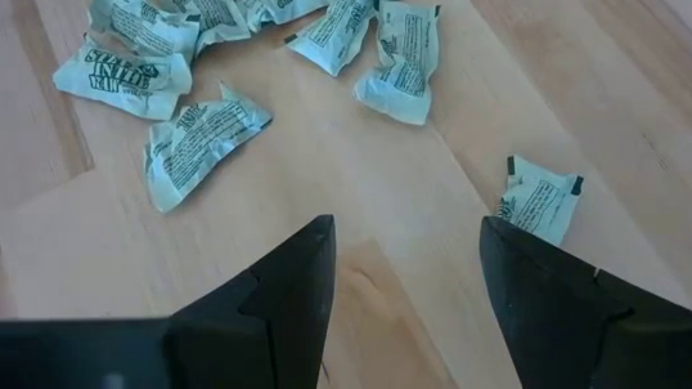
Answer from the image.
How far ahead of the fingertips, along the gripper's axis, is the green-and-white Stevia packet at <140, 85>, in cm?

7.5

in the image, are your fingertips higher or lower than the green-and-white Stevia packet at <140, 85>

lower

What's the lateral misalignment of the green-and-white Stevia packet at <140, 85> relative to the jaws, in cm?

left: 10.6

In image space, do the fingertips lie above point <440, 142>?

no

